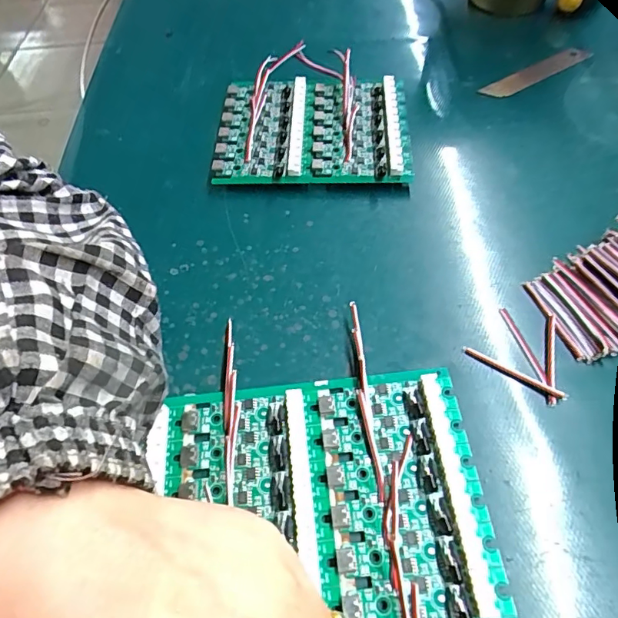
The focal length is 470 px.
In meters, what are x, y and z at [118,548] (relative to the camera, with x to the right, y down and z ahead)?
(-0.053, 0.066, 0.131)

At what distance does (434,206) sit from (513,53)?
8.87 inches

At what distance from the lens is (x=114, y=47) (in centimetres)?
39.9

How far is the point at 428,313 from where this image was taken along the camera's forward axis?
248 mm

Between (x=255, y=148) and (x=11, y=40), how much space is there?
2067 millimetres

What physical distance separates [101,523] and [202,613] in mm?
38

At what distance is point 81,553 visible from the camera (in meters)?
0.127

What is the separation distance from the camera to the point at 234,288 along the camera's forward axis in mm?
263

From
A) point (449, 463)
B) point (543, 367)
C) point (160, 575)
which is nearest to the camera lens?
point (160, 575)

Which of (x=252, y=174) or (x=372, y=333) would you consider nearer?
(x=372, y=333)

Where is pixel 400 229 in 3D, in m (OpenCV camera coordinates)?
(0.054, -0.047, 0.278)

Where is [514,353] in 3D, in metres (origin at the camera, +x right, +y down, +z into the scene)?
(0.100, 0.022, 0.232)

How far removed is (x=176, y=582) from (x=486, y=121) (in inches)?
12.63

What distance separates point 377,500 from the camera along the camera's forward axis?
0.650 feet

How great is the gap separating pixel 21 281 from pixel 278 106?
0.221 m

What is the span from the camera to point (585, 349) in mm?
227

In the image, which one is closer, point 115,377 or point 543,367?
point 115,377

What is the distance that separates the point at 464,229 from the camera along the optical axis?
0.904ft

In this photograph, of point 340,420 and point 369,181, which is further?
point 369,181

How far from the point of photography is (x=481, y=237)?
27.2 centimetres

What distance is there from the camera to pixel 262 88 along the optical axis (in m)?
0.337

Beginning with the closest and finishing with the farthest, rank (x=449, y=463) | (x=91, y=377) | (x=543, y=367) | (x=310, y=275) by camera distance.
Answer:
(x=91, y=377) < (x=449, y=463) < (x=543, y=367) < (x=310, y=275)

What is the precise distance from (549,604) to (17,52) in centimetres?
219.1
